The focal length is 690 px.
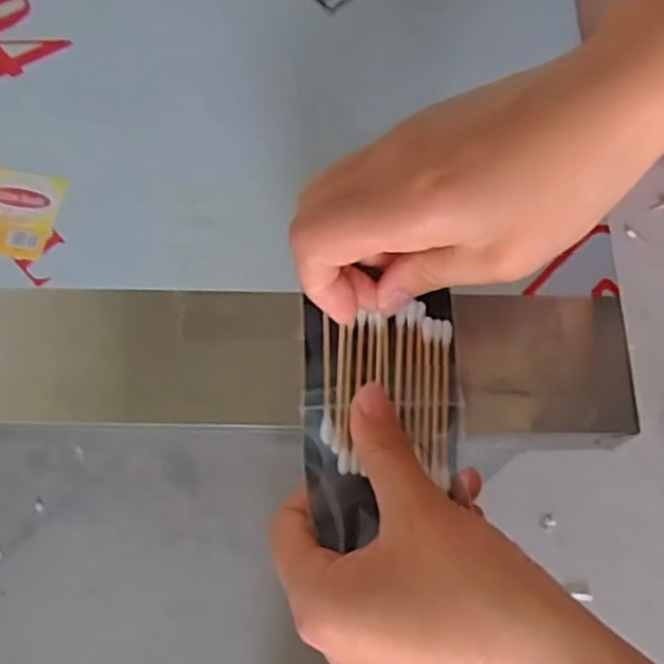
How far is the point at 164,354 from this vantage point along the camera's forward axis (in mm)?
287

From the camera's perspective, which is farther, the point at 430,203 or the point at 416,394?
the point at 416,394

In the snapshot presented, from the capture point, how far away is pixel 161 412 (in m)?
0.28

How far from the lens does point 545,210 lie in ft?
0.76

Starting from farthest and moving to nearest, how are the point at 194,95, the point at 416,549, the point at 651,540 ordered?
1. the point at 651,540
2. the point at 194,95
3. the point at 416,549

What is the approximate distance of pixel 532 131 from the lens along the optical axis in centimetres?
22.5

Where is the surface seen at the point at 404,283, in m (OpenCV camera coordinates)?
(0.028, -0.019, 0.270)

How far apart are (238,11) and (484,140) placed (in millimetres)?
193

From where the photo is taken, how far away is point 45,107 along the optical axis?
338 mm

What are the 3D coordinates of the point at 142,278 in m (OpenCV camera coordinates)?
(-0.083, -0.023, 0.300)

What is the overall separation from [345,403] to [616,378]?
4.42 inches

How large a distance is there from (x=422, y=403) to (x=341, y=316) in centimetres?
4.8

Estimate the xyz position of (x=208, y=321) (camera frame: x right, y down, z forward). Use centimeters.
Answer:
(-5.2, -0.5, 29.3)

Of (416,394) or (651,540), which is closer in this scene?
(416,394)

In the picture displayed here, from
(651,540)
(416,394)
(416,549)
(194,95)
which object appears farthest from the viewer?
(651,540)

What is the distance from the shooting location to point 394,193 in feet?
0.74

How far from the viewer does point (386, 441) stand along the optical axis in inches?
10.02

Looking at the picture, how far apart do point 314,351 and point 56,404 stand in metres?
0.11

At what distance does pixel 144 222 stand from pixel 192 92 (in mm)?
77

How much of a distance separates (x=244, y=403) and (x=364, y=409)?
0.165ft

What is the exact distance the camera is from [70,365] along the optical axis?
286 mm

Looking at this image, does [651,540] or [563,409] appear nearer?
[563,409]

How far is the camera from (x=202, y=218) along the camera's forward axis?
0.32 meters
